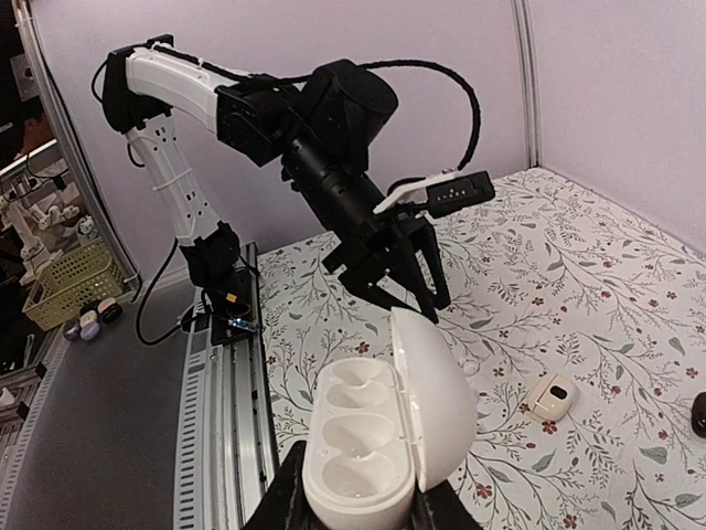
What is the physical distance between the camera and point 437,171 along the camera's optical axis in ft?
2.765

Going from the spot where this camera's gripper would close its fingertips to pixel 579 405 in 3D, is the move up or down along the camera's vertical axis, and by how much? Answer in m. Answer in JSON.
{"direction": "down", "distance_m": 0.099}

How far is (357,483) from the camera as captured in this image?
0.066m

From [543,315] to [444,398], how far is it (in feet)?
1.443

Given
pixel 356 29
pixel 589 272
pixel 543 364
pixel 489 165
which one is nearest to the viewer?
pixel 543 364

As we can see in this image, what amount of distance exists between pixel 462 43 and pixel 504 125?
0.231 m

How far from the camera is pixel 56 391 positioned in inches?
20.61

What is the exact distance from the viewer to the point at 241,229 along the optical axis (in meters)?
0.798

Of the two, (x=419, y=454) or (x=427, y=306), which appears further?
(x=427, y=306)

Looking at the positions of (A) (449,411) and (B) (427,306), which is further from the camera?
(B) (427,306)

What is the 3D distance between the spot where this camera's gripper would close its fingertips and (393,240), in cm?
22.2

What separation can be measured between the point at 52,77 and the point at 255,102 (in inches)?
23.11

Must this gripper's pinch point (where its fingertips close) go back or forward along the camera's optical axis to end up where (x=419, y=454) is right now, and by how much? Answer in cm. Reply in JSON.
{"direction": "back", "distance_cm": 2.3}

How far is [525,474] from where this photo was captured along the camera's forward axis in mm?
291

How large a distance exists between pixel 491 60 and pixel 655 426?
0.789 meters

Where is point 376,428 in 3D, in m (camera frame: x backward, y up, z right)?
(-0.077, -0.036, 0.005)

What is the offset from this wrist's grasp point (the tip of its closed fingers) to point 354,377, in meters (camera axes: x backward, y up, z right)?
(0.000, 0.023, -0.001)

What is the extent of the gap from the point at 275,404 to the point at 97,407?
322 mm

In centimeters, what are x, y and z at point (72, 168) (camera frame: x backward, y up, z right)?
(-59.8, 19.1, -57.1)

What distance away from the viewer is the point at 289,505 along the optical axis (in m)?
0.066

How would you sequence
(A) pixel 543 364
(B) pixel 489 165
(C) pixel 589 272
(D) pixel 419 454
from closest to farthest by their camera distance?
(D) pixel 419 454
(A) pixel 543 364
(C) pixel 589 272
(B) pixel 489 165

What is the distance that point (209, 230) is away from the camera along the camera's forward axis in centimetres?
52.5

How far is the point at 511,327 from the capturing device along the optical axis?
1.476 ft

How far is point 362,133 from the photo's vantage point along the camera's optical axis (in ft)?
0.918

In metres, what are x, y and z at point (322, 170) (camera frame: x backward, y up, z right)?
(-0.316, 0.079, -0.027)

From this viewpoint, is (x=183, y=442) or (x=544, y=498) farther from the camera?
(x=183, y=442)

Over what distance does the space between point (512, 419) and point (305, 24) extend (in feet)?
2.370
